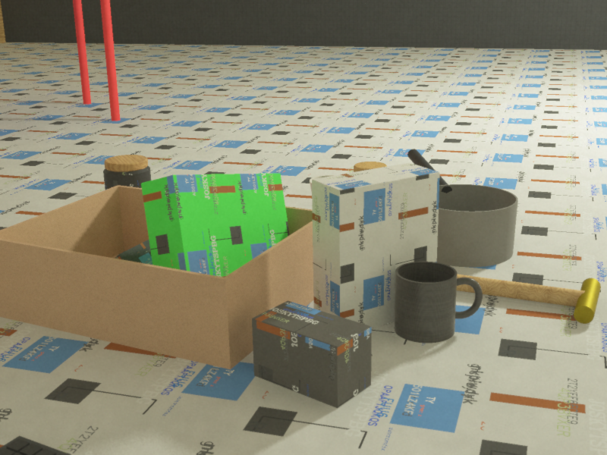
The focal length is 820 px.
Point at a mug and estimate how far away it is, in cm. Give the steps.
Position in the image: (429, 301)
Edges: (394, 302), (481, 302)
Apparent span = 481 - 394 = 87 px
True span ≈ 11.9 cm
Distance = focal length * true span / apparent span = 820 * 11.9 / 87 = 112.2 cm
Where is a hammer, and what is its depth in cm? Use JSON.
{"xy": [543, 294], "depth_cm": 118.2}
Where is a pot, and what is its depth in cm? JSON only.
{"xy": [473, 228], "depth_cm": 131.7}
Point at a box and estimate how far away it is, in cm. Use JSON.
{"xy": [213, 220], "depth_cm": 111.1}
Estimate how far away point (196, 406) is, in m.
0.936
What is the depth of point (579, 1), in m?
4.269
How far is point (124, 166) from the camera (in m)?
1.513
